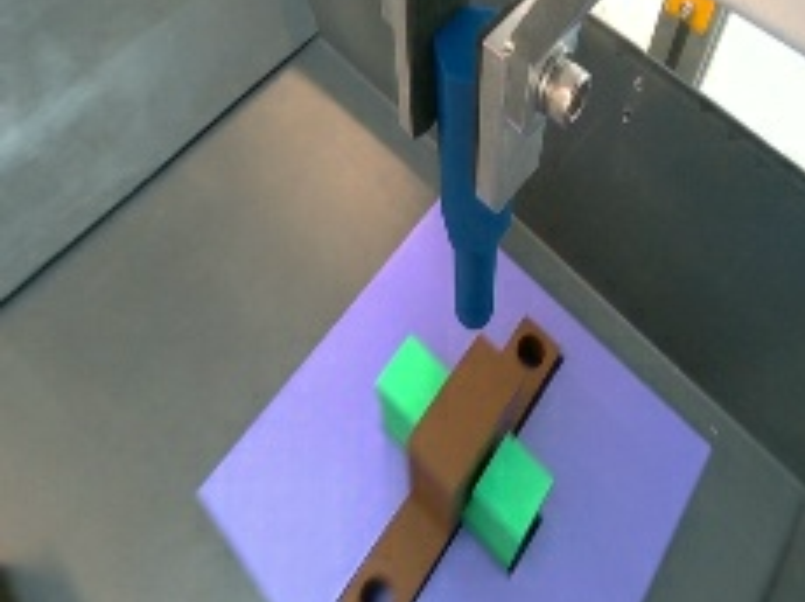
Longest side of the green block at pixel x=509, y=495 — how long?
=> 53 mm
